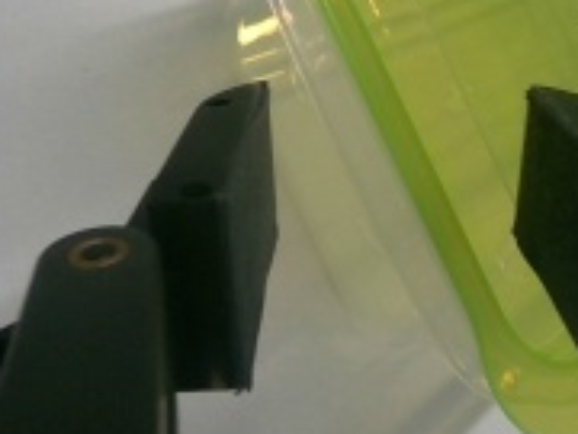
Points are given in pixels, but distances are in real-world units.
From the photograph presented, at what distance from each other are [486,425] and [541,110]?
9.5 cm

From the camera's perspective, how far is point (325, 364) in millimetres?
146

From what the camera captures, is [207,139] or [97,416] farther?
[207,139]

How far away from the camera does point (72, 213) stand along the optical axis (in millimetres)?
127

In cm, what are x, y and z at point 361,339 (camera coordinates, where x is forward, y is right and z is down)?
(15.2, 1.6, 2.6)

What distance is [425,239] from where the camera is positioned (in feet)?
0.332

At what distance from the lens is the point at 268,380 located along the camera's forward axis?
0.139 meters

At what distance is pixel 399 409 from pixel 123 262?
0.323ft

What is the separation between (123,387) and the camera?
5.7cm

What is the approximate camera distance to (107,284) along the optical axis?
0.069 m

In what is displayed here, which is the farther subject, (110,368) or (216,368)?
(216,368)

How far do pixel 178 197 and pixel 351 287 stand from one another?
85mm

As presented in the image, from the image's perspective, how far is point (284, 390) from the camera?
140 millimetres

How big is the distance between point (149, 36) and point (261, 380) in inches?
2.82

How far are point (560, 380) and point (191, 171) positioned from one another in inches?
2.81

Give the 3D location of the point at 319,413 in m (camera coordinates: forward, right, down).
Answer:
(0.143, 0.007, 0.039)

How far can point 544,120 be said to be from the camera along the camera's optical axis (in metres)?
0.096

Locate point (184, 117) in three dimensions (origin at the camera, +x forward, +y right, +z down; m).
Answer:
(0.142, -0.021, -0.020)

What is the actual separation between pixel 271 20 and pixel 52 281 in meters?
0.104

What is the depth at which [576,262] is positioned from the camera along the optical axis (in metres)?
0.086
